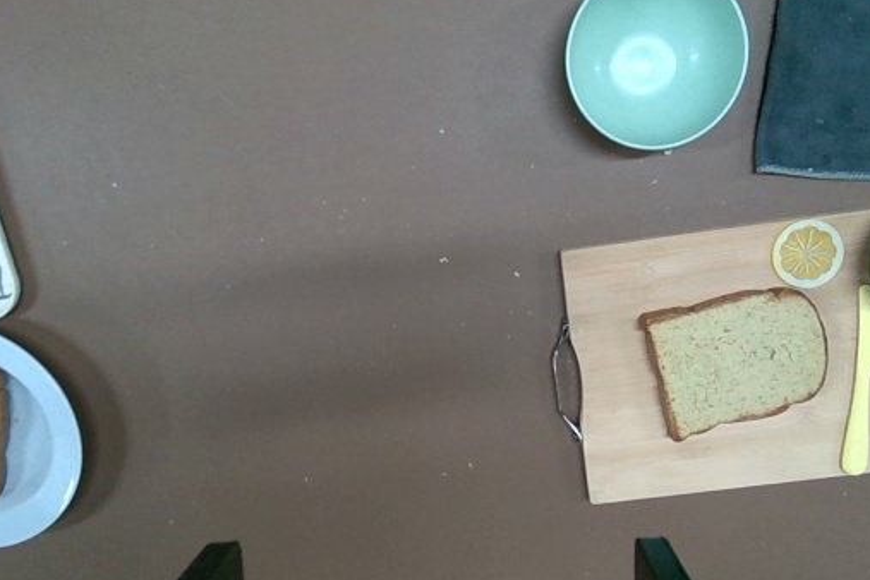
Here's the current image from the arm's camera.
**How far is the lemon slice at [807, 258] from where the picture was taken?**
About 0.556 meters.

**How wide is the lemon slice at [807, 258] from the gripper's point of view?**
About 0.059 meters.

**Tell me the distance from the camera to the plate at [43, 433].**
About 0.609 meters.

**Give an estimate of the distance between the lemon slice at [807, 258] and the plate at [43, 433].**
About 0.700 meters.

